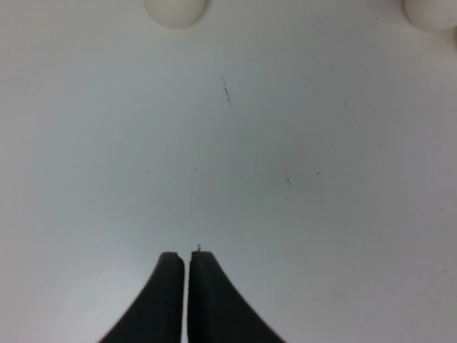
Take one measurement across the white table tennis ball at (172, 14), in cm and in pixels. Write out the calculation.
Real size ~ 3.3 cm
Edges: (149, 14), (200, 14)
Size in the image = 200 - 149 = 51 px
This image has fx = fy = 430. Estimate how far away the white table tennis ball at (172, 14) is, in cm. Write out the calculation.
Depth = focal length * real size / size in the image = 430 * 3.3 / 51 = 27.8 cm
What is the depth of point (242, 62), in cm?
28.4
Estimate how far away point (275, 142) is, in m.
0.279
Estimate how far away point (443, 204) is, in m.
0.271
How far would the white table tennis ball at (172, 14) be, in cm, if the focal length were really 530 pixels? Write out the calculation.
Depth = focal length * real size / size in the image = 530 * 3.3 / 51 = 34.3 cm
